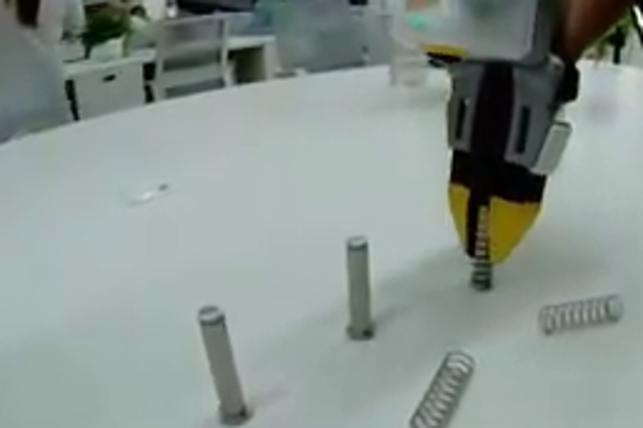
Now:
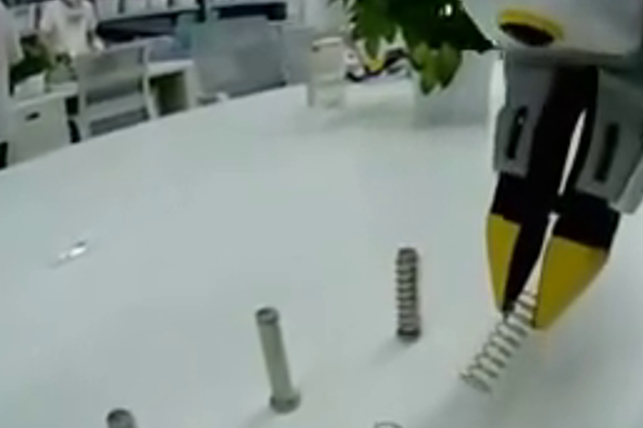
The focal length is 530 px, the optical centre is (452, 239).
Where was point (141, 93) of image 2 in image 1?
[218, 64]
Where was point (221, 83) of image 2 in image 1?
[299, 60]
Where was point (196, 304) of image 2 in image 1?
[277, 244]
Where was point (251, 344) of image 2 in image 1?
[329, 281]
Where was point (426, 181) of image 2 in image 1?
hidden
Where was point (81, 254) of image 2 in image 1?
[162, 195]
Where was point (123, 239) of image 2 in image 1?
[205, 185]
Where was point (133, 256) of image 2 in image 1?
[215, 200]
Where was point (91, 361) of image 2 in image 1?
[169, 285]
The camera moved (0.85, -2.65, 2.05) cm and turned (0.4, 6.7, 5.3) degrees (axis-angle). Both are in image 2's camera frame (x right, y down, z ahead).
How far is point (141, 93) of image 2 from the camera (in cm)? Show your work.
In image 1: (218, 64)
Lens distortion: too large to triangulate
Depth by eye ~ 261.0 cm
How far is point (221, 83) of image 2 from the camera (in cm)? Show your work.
In image 1: (299, 60)
Lens distortion: too large to triangulate
Depth by eye ~ 255.9 cm
